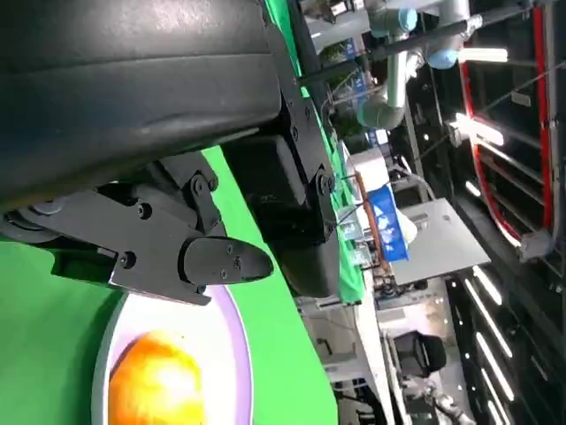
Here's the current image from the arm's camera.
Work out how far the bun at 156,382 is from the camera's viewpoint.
Looks like 20.9 centimeters.
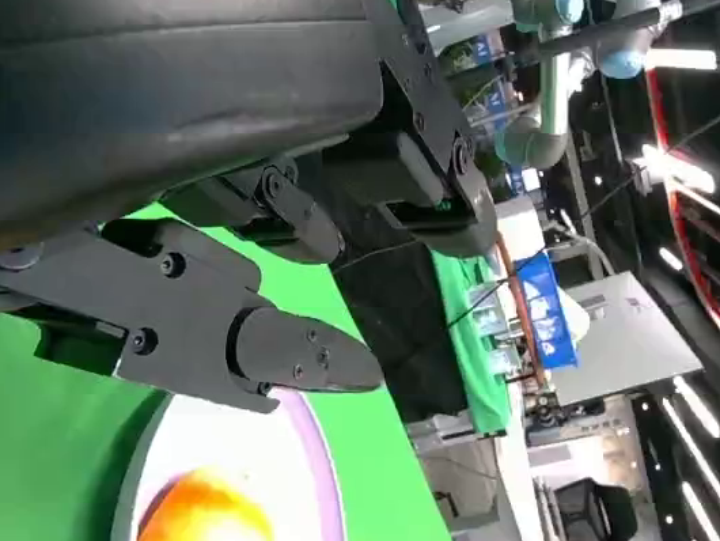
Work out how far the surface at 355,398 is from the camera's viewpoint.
Looks like 53.8 centimeters.
